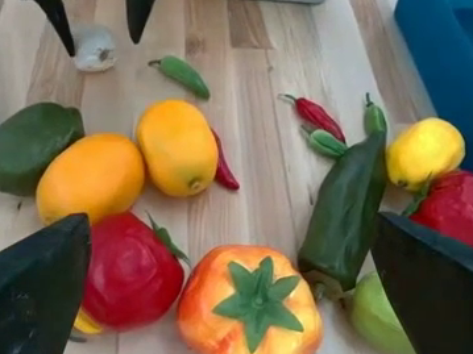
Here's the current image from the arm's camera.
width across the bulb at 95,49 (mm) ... 31
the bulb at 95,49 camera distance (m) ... 0.35
